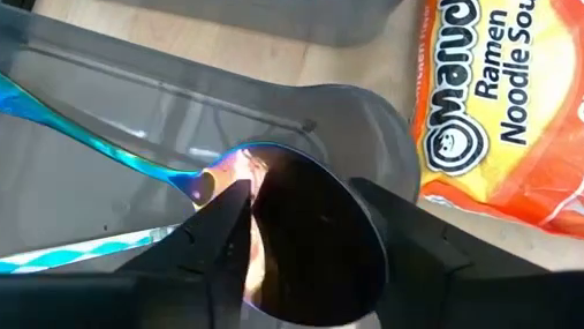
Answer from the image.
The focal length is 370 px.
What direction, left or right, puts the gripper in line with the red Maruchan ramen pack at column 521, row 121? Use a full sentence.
In the photo, the red Maruchan ramen pack at column 521, row 121 is found to the right of the gripper.
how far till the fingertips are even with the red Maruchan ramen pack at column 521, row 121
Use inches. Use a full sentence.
The red Maruchan ramen pack at column 521, row 121 lies ahead of the gripper tips, along the gripper axis, by 1.0 inches.
